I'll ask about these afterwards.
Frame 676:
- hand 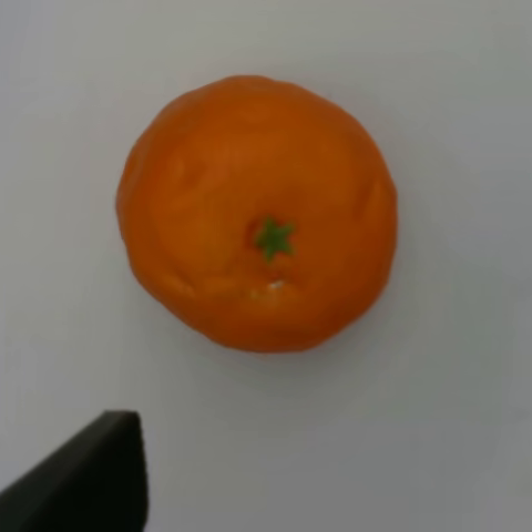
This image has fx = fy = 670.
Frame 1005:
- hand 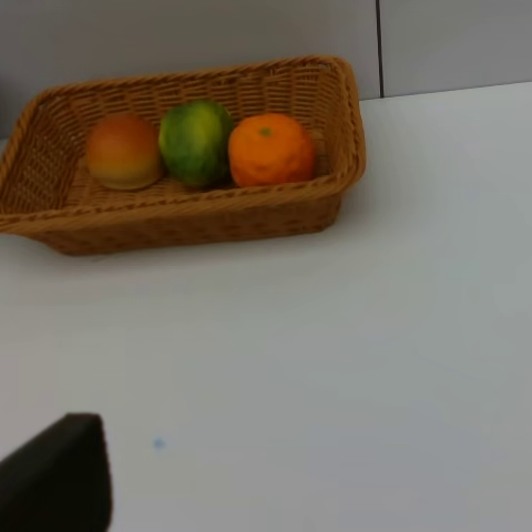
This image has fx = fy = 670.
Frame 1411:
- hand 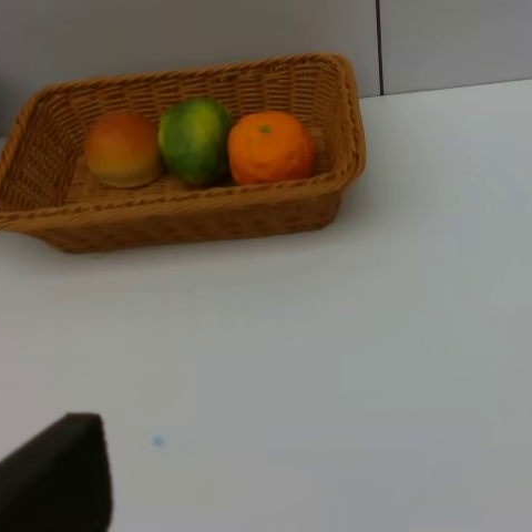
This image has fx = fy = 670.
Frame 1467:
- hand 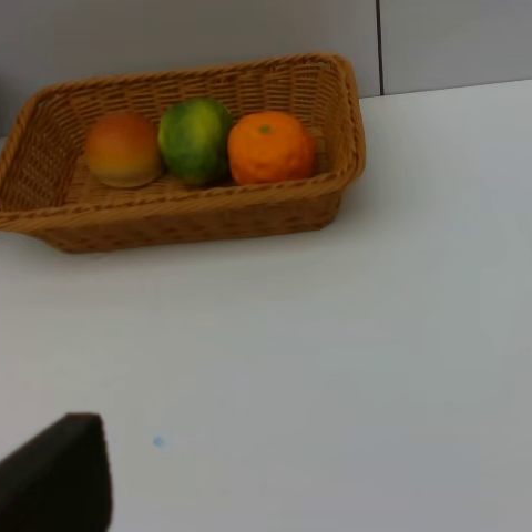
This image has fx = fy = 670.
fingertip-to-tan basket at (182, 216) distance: 40.8 centimetres
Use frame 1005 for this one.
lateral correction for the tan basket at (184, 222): left
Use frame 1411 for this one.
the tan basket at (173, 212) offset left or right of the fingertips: left: 12.0 centimetres
